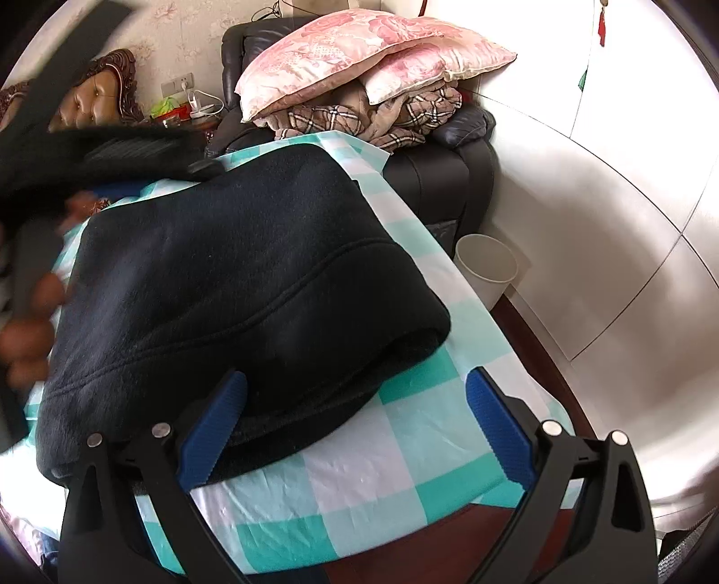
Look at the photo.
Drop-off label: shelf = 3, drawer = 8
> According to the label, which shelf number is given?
The shelf number given is 3.
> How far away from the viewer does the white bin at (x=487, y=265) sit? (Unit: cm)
103.4
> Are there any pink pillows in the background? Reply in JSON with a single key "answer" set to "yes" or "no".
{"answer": "yes"}
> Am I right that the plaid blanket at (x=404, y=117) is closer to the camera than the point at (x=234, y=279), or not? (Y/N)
N.
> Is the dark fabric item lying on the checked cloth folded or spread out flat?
It is folded.
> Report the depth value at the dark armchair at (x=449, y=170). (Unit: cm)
82.1
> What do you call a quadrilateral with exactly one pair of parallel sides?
A trapezoid (or trapezium)
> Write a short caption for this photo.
Dark cloth on a checked tablecloth
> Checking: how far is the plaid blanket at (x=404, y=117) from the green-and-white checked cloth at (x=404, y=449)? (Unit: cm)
92.6
